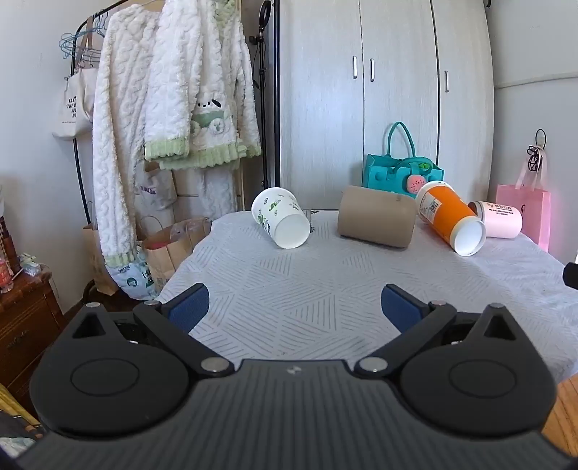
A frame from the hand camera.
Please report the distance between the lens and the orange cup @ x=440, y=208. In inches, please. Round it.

Around 14 inches.

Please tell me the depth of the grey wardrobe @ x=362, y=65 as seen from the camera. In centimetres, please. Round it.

The depth is 90 centimetres.

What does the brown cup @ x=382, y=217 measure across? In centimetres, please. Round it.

That'd be about 7 centimetres.

